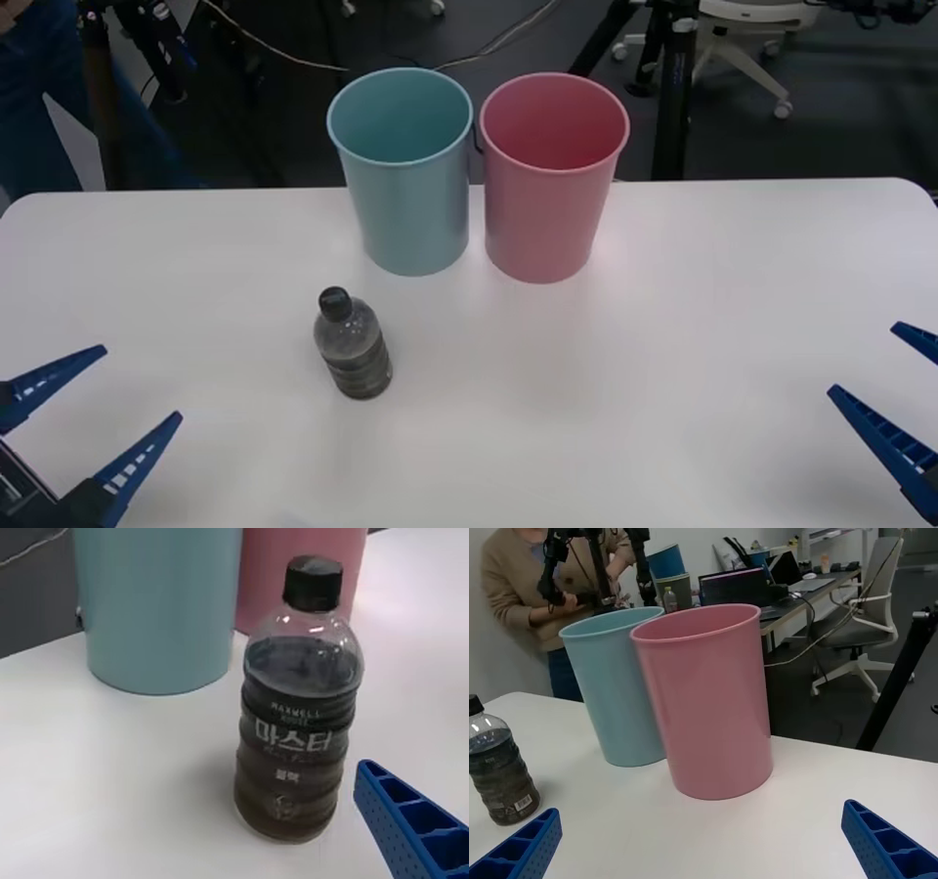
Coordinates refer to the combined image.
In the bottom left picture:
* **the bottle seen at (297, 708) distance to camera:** 0.30 metres
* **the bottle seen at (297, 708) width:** 0.07 metres
